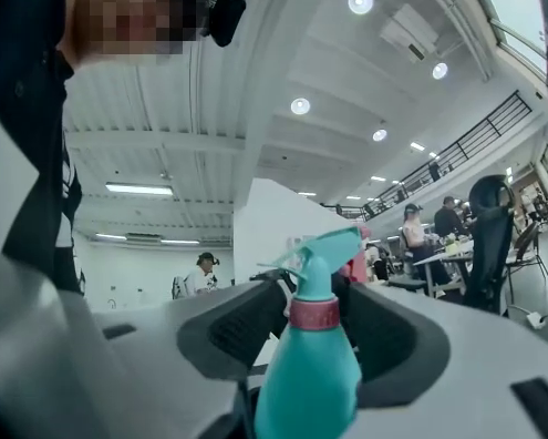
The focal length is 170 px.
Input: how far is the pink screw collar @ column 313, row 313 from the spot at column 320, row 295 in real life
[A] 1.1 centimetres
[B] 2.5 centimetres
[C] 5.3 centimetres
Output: A
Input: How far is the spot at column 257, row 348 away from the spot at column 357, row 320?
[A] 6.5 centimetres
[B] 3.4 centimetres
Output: A
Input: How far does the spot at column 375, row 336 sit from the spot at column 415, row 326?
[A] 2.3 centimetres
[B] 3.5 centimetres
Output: B
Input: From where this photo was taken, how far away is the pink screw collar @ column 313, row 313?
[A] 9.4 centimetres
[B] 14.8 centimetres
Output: A
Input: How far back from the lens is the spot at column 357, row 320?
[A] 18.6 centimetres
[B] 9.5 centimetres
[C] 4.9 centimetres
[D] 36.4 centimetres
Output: B
